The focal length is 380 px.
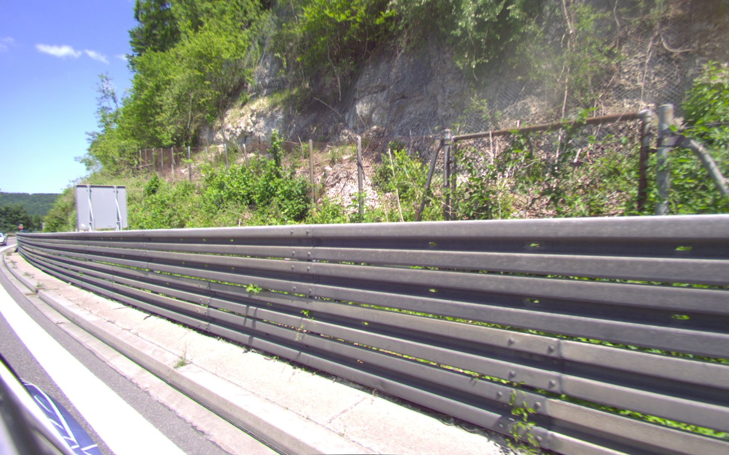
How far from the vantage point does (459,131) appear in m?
4.67

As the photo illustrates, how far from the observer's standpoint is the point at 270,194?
10494 mm

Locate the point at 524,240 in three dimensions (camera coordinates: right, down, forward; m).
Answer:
(0.97, 0.08, 2.21)

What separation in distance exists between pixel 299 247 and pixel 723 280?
274cm

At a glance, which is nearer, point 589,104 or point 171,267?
point 589,104

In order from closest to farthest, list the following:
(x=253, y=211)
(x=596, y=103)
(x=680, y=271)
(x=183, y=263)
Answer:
(x=680, y=271) < (x=596, y=103) < (x=183, y=263) < (x=253, y=211)

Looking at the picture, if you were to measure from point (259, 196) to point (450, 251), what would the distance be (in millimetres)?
8949

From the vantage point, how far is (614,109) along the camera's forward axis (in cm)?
312

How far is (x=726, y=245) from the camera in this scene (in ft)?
5.41

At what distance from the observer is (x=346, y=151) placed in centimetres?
1492

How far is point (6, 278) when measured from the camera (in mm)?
13146

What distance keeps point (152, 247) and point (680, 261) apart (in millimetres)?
6195

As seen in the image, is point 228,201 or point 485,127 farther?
point 228,201

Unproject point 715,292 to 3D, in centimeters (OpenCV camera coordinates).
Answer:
(154, 28, 163)

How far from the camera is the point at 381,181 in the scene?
977 cm

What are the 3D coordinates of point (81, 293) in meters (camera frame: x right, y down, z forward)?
(-6.31, 1.48, 8.60)

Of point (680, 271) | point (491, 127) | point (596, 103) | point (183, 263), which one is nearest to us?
point (680, 271)

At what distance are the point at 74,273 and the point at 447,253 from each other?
1057 cm

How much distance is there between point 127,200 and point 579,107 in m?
12.4

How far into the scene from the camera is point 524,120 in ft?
13.0

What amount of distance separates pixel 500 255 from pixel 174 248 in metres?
4.52

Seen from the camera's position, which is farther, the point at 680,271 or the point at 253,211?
the point at 253,211

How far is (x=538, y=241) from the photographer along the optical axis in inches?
86.1
